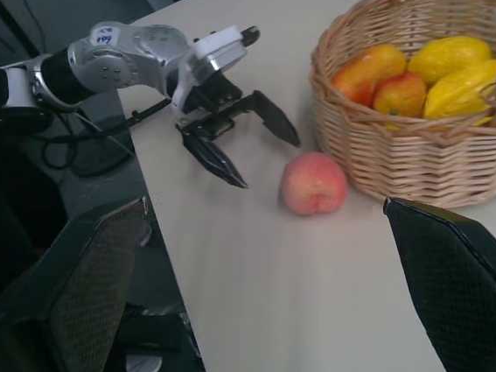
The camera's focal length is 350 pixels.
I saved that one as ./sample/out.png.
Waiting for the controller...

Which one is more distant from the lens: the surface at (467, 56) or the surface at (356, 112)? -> The surface at (467, 56).
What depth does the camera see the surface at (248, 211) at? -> 35.1 cm.
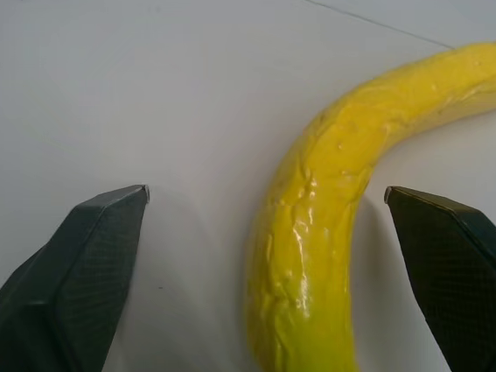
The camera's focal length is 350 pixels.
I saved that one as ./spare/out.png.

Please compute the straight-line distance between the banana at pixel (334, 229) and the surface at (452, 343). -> 3.2 cm.
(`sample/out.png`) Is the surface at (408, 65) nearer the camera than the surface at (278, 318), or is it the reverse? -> The surface at (278, 318).
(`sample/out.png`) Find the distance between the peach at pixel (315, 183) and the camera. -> 30.2 cm.
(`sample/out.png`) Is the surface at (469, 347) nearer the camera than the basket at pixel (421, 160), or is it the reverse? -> The surface at (469, 347).
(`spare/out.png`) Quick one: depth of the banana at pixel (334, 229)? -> 7.8 cm.
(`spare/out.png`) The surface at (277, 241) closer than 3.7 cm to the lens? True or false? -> False.
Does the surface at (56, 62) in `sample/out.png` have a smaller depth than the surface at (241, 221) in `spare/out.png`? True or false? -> False.
